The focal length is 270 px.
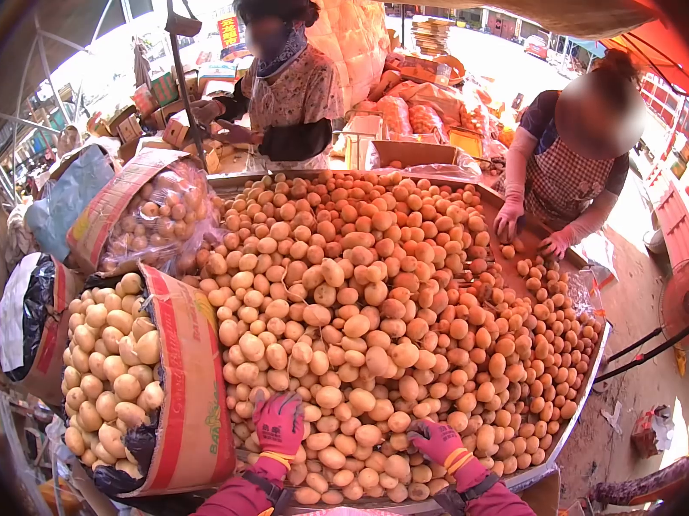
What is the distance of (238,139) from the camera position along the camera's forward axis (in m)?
0.72

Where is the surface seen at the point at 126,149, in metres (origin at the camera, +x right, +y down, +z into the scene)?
(-2.335, -1.174, 1.921)

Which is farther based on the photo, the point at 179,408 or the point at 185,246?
the point at 185,246

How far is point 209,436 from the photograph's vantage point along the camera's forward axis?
1.035 ft

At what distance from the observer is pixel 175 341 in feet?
1.05

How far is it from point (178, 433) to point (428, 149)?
1.22 meters

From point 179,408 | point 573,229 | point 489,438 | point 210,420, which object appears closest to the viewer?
point 179,408

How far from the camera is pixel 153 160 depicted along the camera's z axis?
0.56 meters

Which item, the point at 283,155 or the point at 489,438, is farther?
the point at 283,155

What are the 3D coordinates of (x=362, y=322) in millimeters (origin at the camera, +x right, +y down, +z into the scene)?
(35, 124, 494)

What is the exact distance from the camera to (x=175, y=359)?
0.30 metres

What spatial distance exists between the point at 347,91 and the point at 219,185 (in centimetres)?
148.1

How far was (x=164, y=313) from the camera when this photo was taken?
1.046 ft

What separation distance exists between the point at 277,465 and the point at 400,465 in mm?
233

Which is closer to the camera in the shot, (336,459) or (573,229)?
(336,459)

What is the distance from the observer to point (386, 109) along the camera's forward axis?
1.84 m

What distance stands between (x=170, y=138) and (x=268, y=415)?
9.060 ft

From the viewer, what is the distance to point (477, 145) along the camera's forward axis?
4.188ft

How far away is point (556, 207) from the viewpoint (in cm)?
71.5

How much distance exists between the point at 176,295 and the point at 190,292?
69 mm

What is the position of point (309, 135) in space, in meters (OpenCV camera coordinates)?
(-0.102, -0.354, 0.700)

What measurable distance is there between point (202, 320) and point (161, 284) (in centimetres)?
11.7

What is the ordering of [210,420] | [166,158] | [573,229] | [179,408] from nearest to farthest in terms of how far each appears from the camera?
[179,408] < [210,420] < [166,158] < [573,229]
